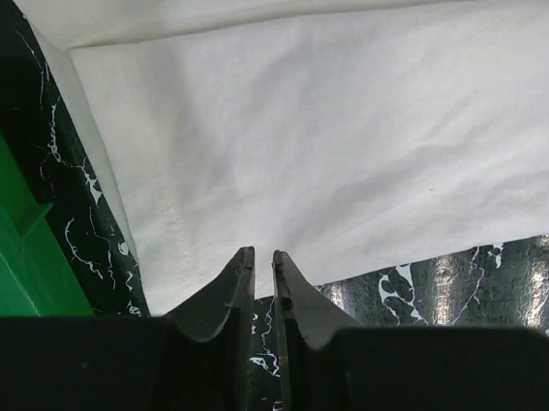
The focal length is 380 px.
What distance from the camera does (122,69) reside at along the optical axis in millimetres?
160

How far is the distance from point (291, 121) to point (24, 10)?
4.35 inches

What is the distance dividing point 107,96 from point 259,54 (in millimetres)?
68

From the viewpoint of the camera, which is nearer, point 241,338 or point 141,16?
point 241,338

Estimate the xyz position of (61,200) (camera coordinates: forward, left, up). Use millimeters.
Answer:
(188, 108, 2)

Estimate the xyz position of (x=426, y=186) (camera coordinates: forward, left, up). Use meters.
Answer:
(0.218, -0.087, 0.011)

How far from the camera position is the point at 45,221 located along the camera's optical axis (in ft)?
0.608

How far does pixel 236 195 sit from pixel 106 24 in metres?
0.093

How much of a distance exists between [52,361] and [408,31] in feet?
0.620

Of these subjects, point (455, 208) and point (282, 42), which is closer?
point (282, 42)

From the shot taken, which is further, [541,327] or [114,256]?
[541,327]

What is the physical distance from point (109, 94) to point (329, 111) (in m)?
0.100

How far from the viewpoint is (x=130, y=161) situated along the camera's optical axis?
0.174 metres

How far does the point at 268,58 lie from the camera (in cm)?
16.8

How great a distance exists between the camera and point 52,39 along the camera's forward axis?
0.448ft

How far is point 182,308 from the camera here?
0.087m

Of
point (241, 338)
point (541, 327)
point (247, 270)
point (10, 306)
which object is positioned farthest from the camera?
point (541, 327)

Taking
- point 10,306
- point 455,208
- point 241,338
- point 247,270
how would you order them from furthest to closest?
1. point 455,208
2. point 10,306
3. point 247,270
4. point 241,338

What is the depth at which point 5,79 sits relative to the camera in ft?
0.526

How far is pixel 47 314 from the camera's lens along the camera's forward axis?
0.155 m

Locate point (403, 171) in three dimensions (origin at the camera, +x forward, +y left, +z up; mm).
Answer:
(210, -71, 19)

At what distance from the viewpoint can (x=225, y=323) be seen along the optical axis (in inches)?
2.98

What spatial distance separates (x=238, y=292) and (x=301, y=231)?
0.381 feet
